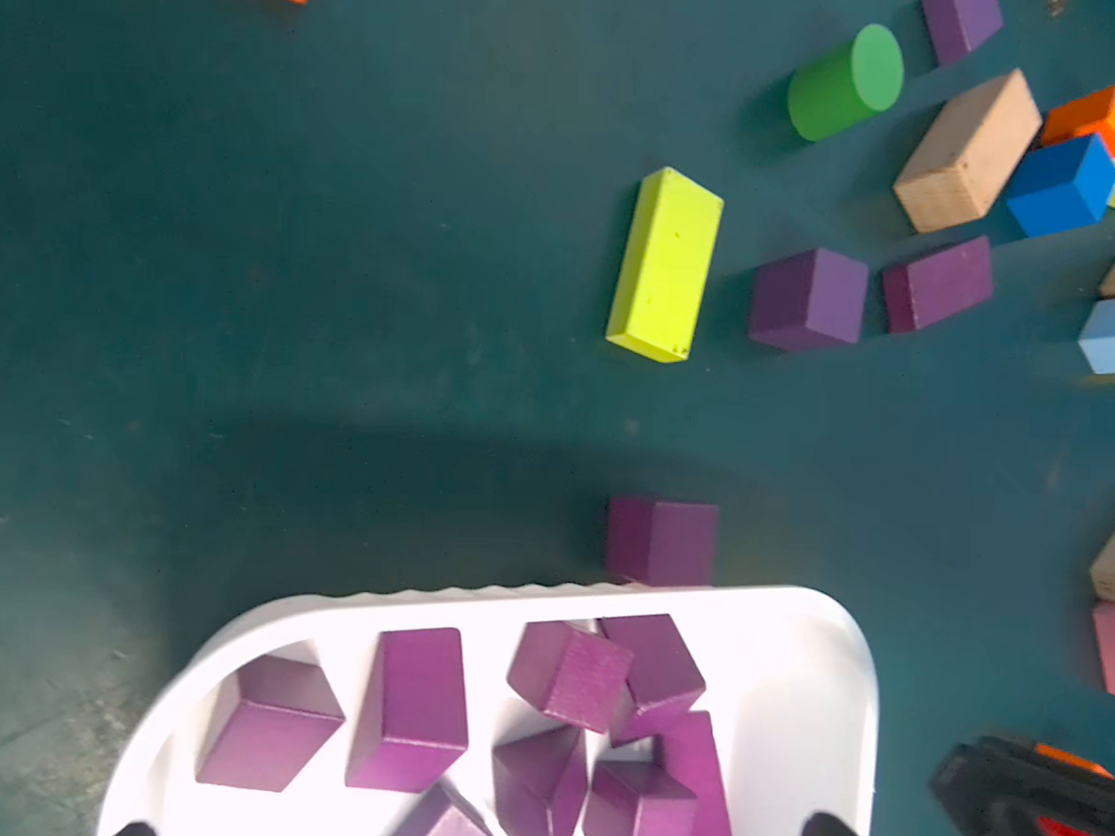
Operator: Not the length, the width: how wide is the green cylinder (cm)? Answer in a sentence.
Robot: The width across the green cylinder works out to 2.8 cm.
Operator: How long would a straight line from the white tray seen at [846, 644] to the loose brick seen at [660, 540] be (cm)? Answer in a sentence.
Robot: The Euclidean distance from the white tray to the loose brick seen at [660, 540] measures 7.0 cm.
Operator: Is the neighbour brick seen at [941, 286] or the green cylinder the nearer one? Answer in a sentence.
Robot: Comparing the neighbour brick seen at [941, 286] with the green cylinder, the nearer to the camera is the green cylinder.
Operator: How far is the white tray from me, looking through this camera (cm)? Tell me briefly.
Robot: The white tray is at a depth of 21.8 cm.
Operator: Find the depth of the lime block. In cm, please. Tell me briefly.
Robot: The lime block is at a depth of 23.3 cm.
